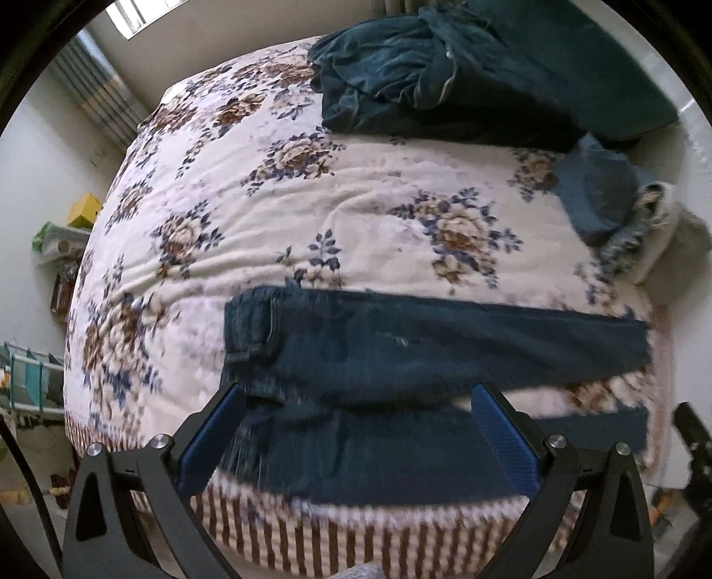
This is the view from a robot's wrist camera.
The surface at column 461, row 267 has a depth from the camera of 44.2 centimeters.
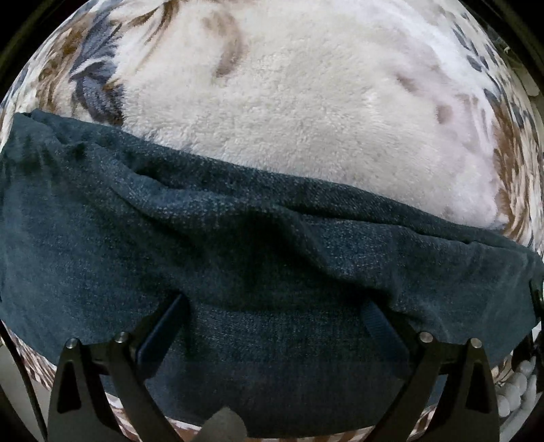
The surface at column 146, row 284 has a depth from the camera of 8.7 centimeters.
